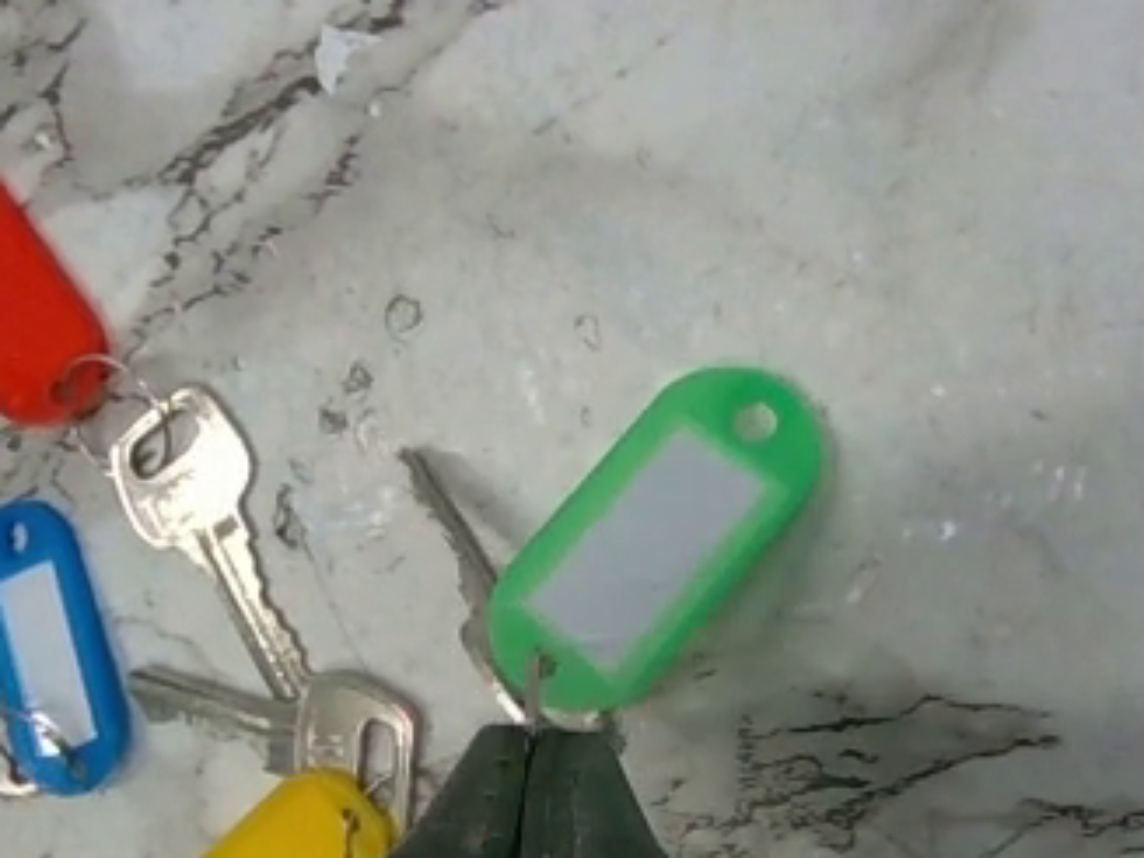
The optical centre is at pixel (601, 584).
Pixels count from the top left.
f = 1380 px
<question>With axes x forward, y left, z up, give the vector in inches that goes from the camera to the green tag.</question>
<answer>6.6, -0.5, 0.5</answer>
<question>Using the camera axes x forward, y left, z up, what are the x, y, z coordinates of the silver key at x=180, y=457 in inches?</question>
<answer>8.2, 2.5, 0.8</answer>
